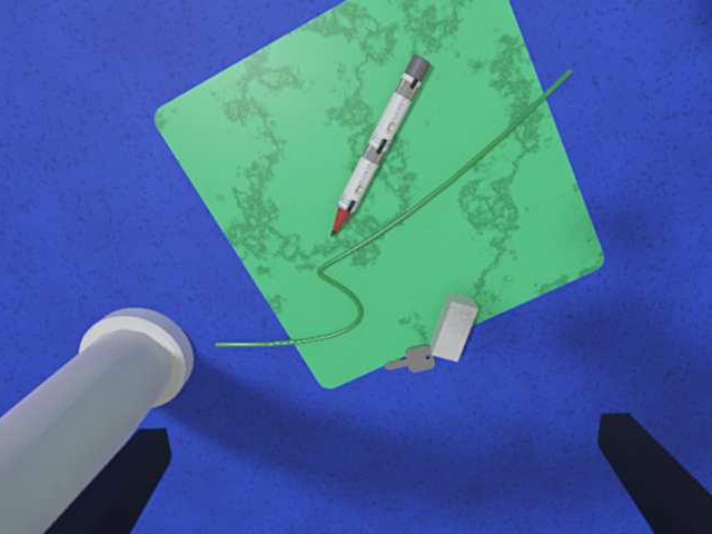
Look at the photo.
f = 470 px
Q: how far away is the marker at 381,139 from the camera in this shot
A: 35.1 cm.
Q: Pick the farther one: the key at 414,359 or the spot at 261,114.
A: The key at 414,359.
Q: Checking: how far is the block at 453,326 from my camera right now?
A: 38.9 cm.
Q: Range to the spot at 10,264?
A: 41.6 cm.
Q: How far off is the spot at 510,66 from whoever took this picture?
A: 34.3 cm.
